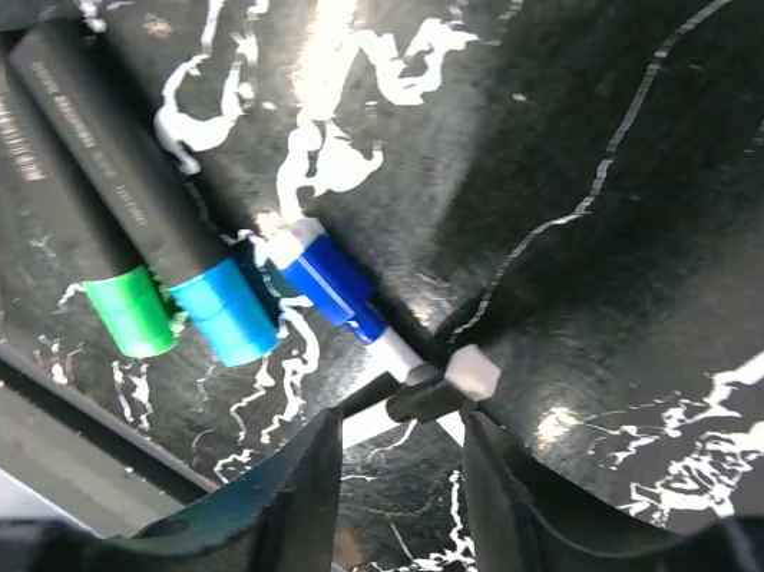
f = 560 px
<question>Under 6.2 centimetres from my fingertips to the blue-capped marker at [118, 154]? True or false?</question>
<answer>False</answer>
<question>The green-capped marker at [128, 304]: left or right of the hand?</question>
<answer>Left</answer>
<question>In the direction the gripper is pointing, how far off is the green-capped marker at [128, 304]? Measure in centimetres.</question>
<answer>5.7 centimetres</answer>
